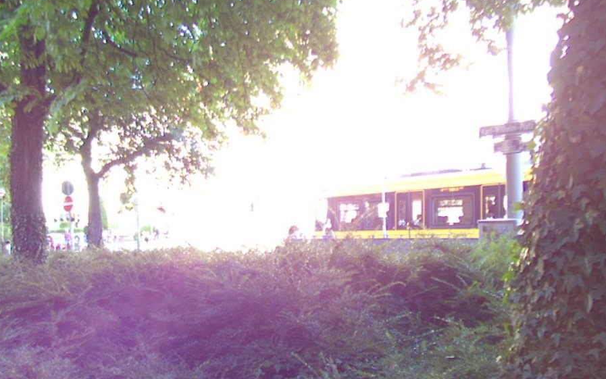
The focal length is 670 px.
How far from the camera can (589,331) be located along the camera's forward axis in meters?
3.38

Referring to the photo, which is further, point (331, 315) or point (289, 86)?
point (289, 86)

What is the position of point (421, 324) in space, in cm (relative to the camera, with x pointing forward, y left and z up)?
(576, -96, -110)

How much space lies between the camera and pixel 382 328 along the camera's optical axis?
16.9 feet

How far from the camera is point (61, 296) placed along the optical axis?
4.97 m

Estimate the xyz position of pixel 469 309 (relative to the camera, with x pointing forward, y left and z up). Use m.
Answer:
(6.34, -1.48, -1.06)

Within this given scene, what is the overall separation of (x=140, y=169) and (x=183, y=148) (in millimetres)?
2845

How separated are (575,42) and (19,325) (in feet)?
14.5

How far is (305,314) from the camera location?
5.18 metres

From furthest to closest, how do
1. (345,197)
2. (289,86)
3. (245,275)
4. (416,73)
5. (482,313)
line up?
(345,197) → (289,86) → (416,73) → (482,313) → (245,275)

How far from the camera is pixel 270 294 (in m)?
5.08

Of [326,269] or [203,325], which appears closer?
[203,325]

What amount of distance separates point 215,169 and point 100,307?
19171 millimetres

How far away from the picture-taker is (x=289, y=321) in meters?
4.95

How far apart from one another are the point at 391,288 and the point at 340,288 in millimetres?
921

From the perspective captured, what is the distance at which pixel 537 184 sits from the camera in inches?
147

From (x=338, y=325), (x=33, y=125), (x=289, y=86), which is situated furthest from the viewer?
(x=33, y=125)

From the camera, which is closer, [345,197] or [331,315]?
[331,315]

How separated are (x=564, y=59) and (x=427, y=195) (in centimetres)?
2429

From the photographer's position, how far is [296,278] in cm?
564

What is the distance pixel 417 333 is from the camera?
5.77 metres

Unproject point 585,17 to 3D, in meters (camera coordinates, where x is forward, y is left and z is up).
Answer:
(3.57, -1.34, 0.80)

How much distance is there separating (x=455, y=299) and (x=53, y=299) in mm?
3612
